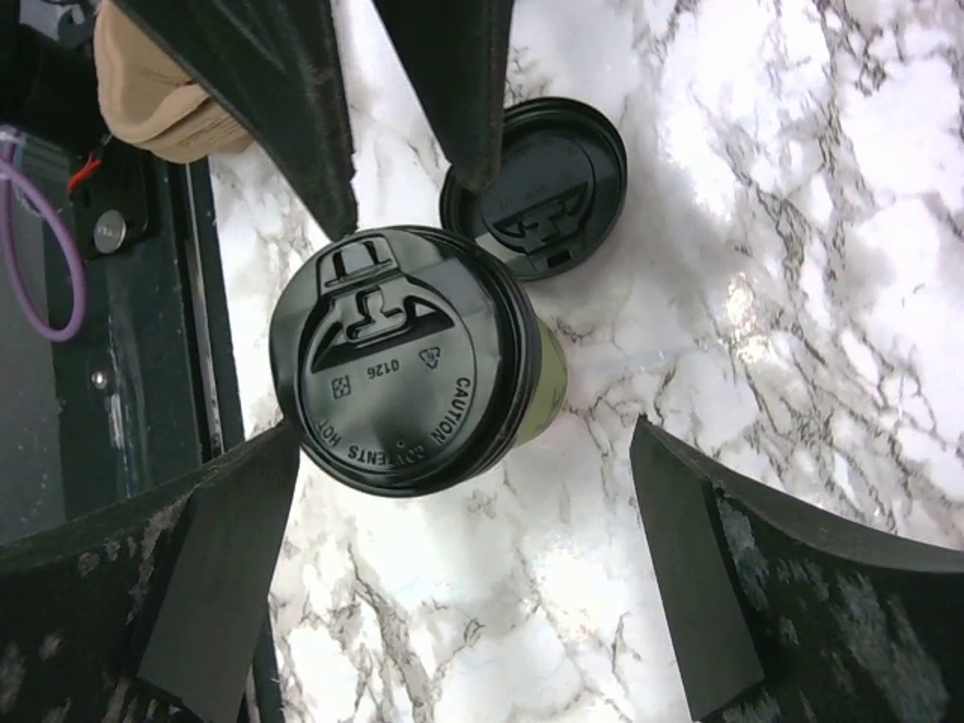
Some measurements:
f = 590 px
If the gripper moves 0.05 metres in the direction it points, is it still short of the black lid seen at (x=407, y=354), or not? no
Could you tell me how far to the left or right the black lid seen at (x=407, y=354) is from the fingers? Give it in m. left: 0.017
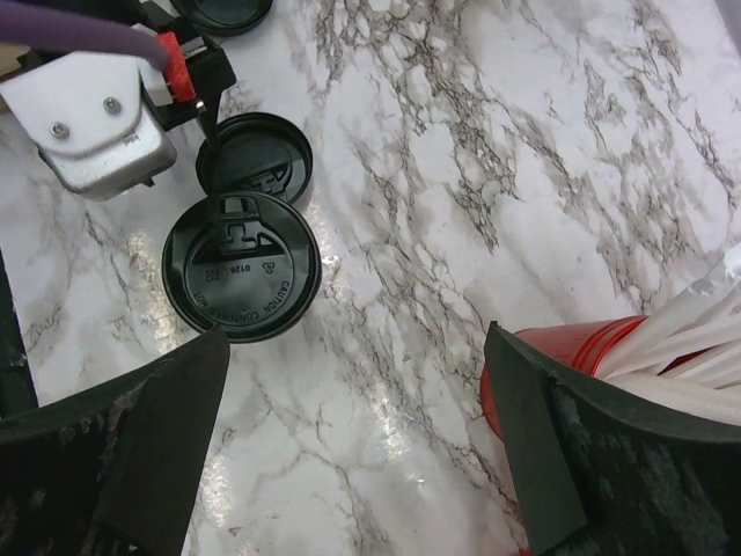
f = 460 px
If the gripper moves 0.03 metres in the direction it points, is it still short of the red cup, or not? yes
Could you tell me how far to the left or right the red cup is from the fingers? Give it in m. right: 0.134
